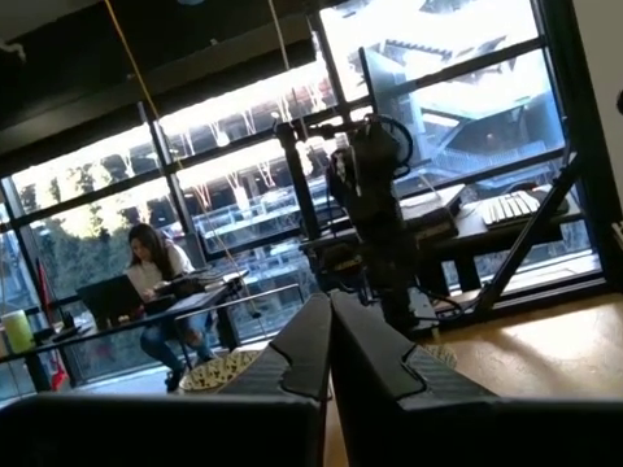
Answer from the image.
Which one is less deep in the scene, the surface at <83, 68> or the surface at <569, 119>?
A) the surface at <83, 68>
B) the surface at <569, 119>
B)
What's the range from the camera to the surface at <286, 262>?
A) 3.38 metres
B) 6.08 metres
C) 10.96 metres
A)
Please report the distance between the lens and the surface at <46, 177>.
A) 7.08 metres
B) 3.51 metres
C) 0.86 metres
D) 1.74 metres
B)
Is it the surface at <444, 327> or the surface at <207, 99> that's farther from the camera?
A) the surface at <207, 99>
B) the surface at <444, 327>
A)
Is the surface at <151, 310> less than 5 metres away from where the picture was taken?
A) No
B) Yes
B)
